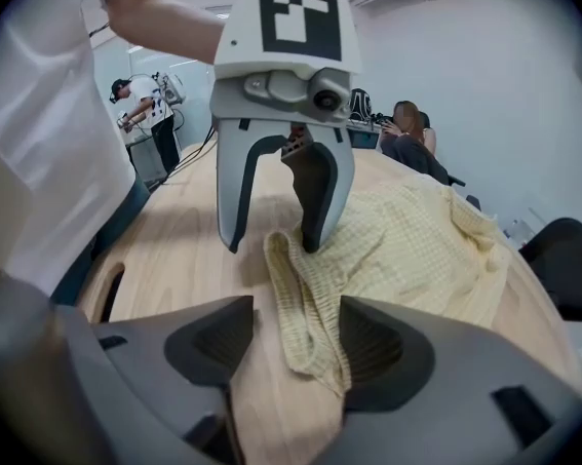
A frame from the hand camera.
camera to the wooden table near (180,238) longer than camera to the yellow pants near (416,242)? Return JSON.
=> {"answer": true}
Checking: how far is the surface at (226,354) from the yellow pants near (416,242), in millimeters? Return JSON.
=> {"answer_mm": 186}
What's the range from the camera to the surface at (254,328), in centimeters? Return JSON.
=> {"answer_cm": 10.5}
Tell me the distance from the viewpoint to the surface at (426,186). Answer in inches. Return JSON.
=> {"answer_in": 8.3}
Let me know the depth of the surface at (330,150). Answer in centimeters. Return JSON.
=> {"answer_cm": 11.0}
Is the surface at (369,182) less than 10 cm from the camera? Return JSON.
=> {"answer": false}
